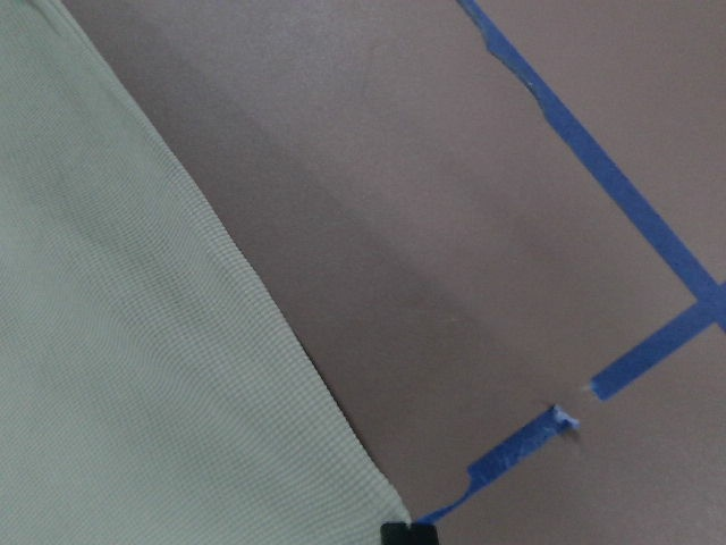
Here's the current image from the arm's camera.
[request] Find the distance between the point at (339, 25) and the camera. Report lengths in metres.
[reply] 0.243
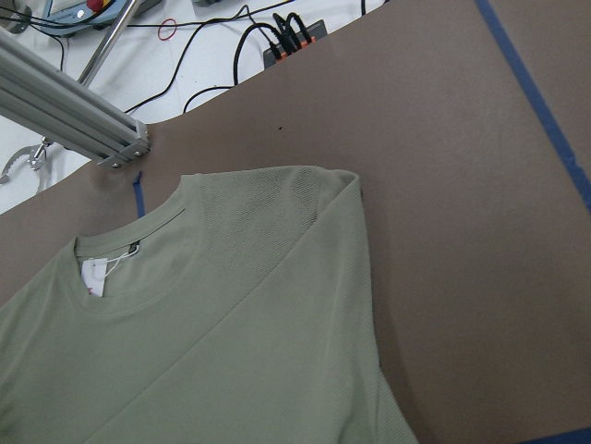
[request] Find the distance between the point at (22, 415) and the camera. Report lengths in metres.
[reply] 0.473
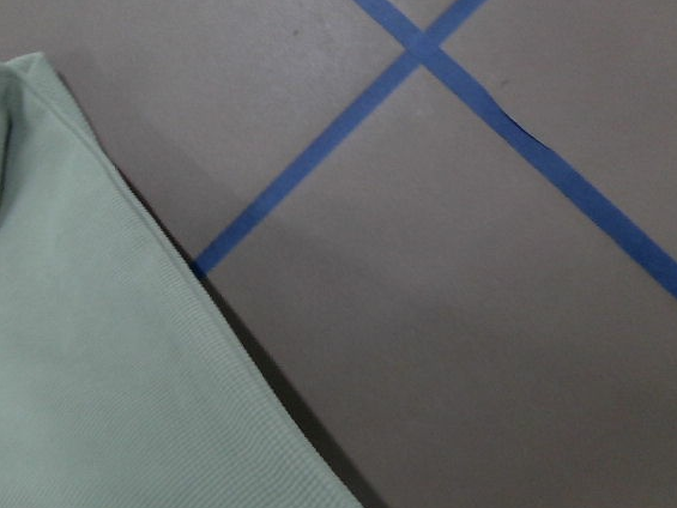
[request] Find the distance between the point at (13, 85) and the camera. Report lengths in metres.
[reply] 0.301
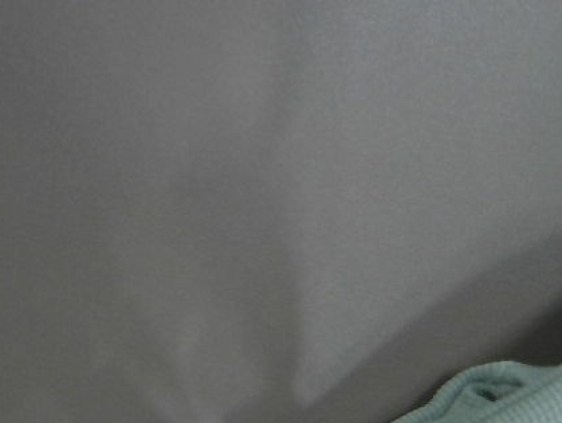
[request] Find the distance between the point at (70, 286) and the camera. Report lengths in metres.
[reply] 0.146
